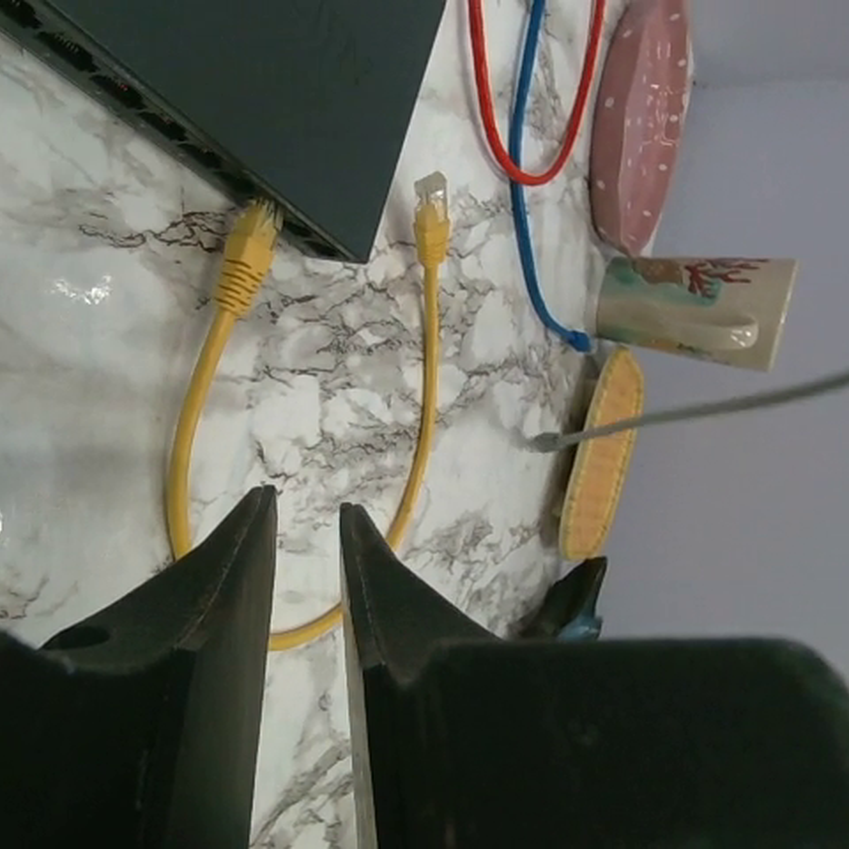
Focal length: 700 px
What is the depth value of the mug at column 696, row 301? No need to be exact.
54 cm.

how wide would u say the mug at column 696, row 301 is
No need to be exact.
8 cm.

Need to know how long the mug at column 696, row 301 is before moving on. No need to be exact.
14 cm.

